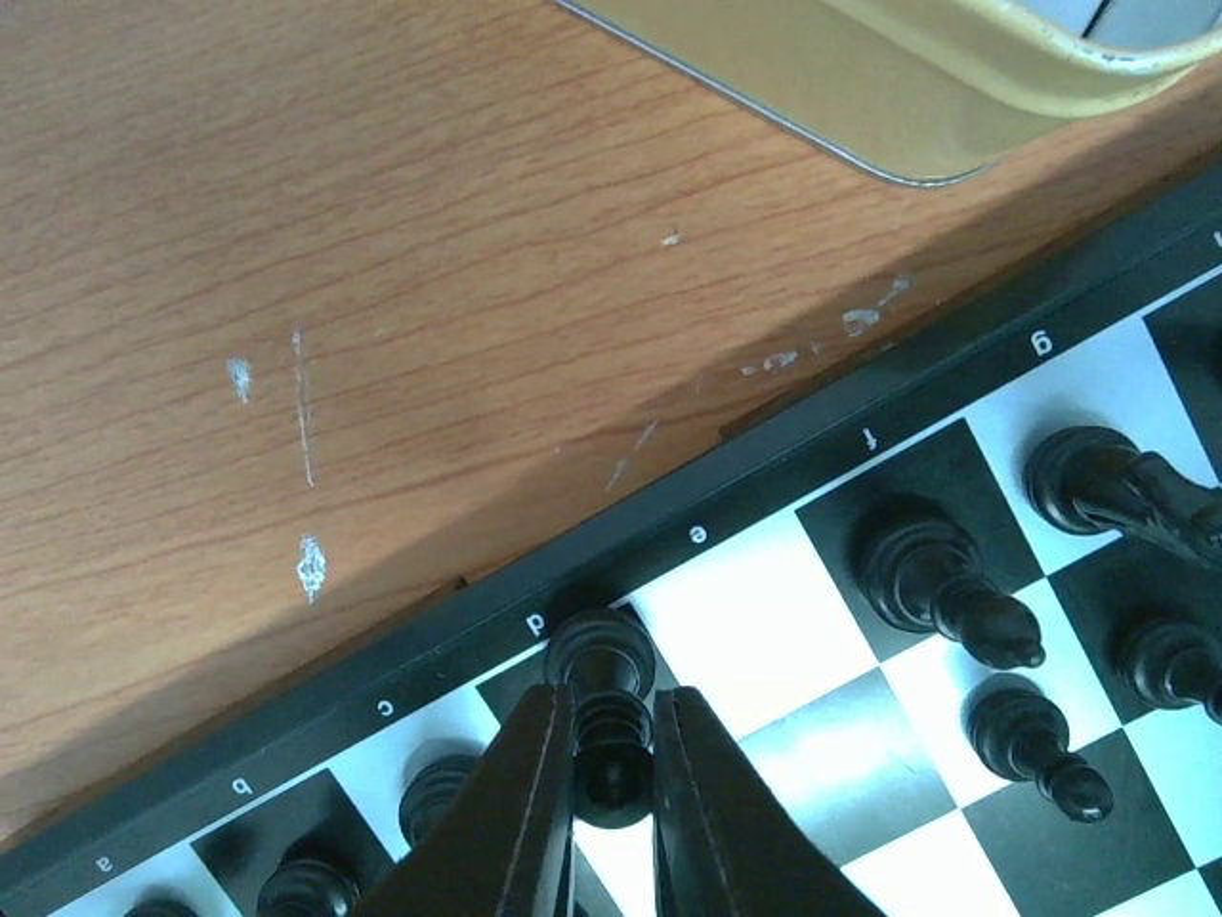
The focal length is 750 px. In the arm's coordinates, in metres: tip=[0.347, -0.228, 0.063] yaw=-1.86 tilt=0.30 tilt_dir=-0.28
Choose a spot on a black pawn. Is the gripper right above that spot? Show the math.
Black pawn: pixel (1016, 726)
Going straight down, the gripper lands at: (615, 734)
Gap right in the picture ≈ 0.067 m
Gap up in the picture ≈ -0.014 m
Picture right, in the arm's axes = (cos(yaw), sin(yaw)) = (cos(-1.86), sin(-1.86)) = (-0.285, -0.958)
Picture up, in the arm's axes = (-sin(yaw), cos(yaw)) = (0.958, -0.285)
Move = gap right · picture right + gap up · picture up = 0.067 · (-0.285, -0.958) + (-0.014) · (0.958, -0.285) = (-0.033, -0.060) m
Goal = tip + move = (0.347, -0.228) + (-0.033, -0.060) = (0.314, -0.288) m
Distance to move = √((-0.033)² + (-0.060)²) = 0.068 m
Lined up (within 0.02 m)? 0.068 ≥ 0.02, so no
